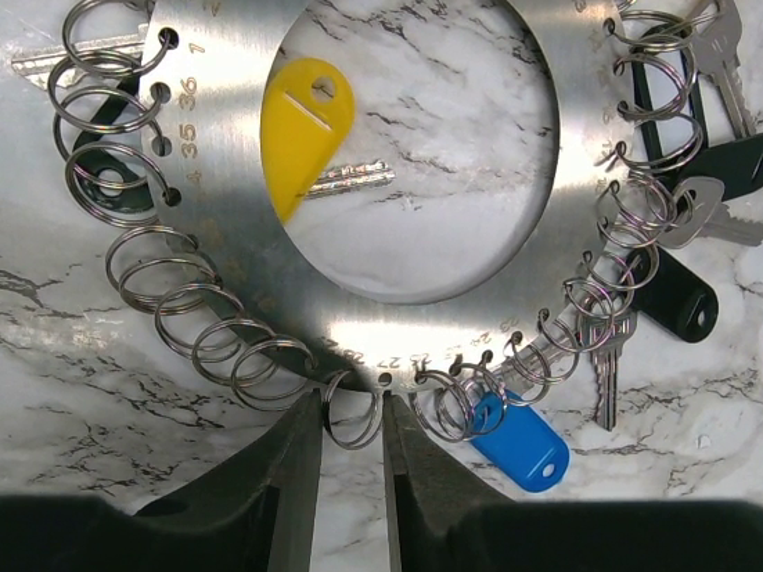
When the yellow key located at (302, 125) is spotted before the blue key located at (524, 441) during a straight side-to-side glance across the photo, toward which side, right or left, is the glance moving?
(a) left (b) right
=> b
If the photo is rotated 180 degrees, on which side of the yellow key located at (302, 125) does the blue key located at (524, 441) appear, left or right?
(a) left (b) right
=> a
